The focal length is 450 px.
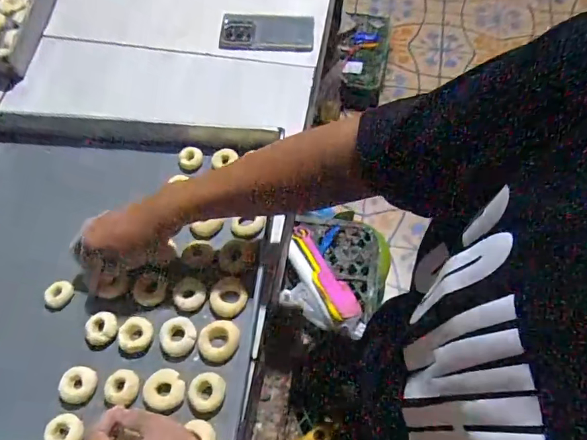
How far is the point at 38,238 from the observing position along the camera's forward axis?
71.0 cm

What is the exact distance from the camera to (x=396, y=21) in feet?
7.123

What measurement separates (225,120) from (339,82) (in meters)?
1.052

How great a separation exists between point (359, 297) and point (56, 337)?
0.499m

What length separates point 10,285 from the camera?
0.702 meters

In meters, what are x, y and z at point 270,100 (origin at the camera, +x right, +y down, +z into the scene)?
(-0.043, -0.232, 0.876)

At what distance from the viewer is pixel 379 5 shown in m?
2.371

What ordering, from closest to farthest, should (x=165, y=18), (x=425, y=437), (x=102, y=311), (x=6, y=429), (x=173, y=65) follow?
(x=425, y=437)
(x=102, y=311)
(x=6, y=429)
(x=173, y=65)
(x=165, y=18)

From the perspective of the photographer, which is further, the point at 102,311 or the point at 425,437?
the point at 102,311

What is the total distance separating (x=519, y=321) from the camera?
260 mm

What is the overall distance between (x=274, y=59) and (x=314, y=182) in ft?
1.360

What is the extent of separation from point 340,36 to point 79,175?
145.6 centimetres

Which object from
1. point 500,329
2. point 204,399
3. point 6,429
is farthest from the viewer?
point 6,429

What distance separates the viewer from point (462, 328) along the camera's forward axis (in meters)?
0.305

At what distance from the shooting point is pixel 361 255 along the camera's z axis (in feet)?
2.560

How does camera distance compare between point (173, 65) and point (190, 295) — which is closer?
point (190, 295)

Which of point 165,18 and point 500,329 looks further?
point 165,18

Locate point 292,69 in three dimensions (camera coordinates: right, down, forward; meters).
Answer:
(-0.002, -0.267, 0.800)

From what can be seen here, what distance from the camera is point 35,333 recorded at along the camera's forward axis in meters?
0.720

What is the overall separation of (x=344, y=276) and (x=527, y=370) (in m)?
0.513

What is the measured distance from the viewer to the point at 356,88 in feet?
6.194

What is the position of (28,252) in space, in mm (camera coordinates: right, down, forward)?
(-412, 51, 709)

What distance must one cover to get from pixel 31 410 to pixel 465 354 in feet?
2.187
